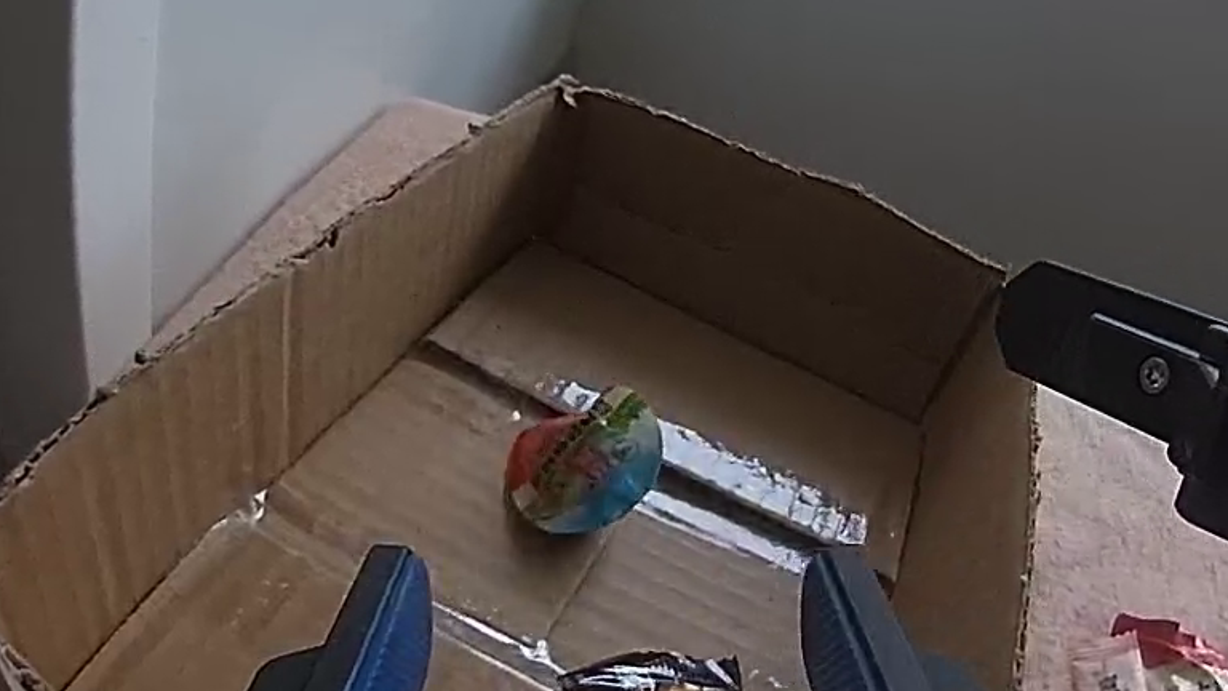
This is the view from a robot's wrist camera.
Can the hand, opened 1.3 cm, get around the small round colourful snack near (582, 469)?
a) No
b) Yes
a
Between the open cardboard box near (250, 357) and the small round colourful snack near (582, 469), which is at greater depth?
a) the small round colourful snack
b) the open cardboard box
a
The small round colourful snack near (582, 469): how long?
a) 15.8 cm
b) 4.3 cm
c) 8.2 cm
b
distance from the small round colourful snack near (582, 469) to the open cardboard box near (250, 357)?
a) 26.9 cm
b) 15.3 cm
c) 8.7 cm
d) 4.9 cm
c
